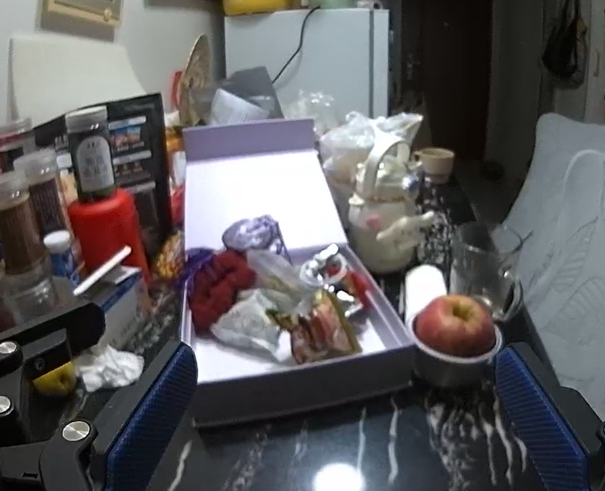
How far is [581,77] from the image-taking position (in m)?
1.643

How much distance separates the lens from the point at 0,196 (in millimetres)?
346

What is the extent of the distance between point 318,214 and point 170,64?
2.381 feet

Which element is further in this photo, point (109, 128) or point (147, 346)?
point (109, 128)

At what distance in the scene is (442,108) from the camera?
145.19 inches

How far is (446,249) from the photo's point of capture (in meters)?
0.655

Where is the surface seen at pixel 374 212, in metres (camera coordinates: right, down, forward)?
(0.098, -0.044, 0.546)

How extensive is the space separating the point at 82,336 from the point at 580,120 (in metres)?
2.304

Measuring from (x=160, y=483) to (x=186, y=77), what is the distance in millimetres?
761

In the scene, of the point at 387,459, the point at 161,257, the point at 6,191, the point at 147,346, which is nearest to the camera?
the point at 387,459

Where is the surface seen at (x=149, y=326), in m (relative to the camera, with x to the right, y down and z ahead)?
(-0.204, 0.107, 0.506)

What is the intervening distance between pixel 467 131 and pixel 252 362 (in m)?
3.933

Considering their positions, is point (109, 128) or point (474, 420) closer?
point (474, 420)

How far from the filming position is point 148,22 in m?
0.861

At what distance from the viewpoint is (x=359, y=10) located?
1049 millimetres

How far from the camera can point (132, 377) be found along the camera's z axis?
1.331ft

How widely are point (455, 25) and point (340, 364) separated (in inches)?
156.18

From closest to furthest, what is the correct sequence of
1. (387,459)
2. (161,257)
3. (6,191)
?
(387,459), (6,191), (161,257)

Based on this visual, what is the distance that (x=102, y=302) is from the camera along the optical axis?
16.81 inches

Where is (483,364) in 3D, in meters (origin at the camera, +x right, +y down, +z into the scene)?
(0.173, 0.117, 0.354)

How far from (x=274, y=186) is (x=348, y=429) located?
1.293 ft

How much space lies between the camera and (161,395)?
0.098m

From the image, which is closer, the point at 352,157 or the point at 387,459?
the point at 387,459
